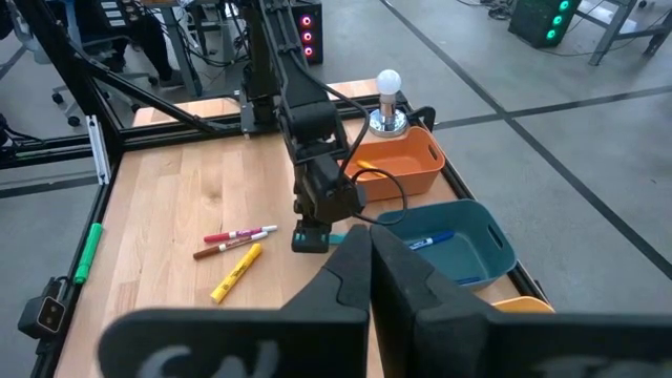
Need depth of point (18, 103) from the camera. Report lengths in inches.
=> I'd say 93.4 inches.
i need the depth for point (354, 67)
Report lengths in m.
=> About 2.804 meters from the camera.
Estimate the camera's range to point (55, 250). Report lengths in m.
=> It's roughly 1.577 meters from the lens.
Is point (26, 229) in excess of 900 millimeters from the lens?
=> Yep.
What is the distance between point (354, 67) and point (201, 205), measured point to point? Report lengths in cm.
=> ~239.2 centimeters
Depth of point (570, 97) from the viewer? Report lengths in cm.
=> 246.9 centimeters.
